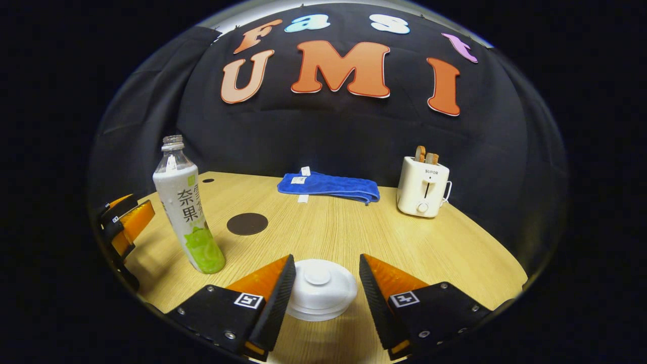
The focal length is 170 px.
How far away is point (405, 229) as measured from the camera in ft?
1.152

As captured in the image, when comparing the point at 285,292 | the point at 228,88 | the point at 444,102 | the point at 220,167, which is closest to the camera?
the point at 285,292

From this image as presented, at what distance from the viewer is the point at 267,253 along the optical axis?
9.82 inches

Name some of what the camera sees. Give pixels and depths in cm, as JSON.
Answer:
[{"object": "folded blue cloth", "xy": [331, 185], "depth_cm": 58.9}, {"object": "white toaster", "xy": [422, 188], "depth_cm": 38.2}, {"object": "dark round coaster", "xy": [247, 223], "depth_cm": 33.5}]

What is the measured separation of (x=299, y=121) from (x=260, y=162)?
0.908ft

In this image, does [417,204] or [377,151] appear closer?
[417,204]

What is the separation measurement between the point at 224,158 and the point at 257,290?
80.1 centimetres

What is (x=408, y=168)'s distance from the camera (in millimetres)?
412

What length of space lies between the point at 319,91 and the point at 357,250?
1.984ft

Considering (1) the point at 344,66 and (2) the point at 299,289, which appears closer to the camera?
(2) the point at 299,289

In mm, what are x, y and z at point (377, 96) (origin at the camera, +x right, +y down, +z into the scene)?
(201, -381, 499)

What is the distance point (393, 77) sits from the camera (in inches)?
17.52

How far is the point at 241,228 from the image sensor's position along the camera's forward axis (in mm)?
311

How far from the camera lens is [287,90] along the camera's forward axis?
0.532m

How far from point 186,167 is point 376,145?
2.000 ft

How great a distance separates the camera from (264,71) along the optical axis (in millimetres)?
493

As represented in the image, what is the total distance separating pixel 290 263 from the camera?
0.127 metres

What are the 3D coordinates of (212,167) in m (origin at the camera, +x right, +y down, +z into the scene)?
(-0.600, -0.113, 0.716)
